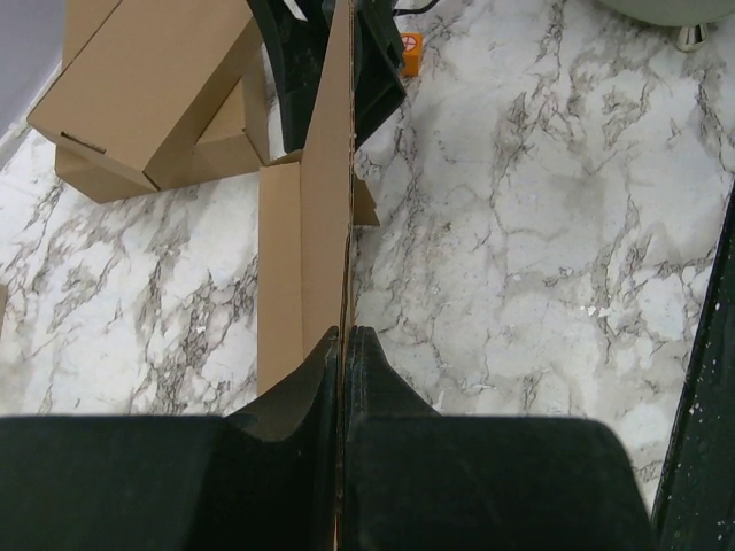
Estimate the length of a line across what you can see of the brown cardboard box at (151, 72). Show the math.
Physical size: about 13.7 cm
Edges: (89, 39), (217, 108)
Size in pixels = sqrt((217 - 89)^2 + (108 - 39)^2) = 145 px
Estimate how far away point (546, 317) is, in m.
0.387
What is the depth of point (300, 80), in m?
0.321
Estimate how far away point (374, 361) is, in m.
0.110
